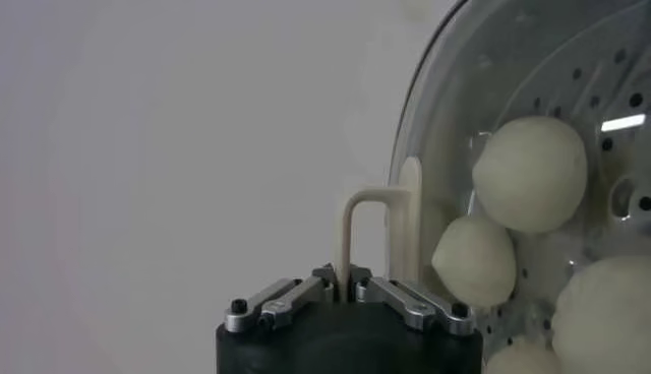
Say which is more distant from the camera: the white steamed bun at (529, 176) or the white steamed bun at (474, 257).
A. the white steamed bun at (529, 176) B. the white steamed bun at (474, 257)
B
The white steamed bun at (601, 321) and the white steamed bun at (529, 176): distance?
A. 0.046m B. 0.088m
B
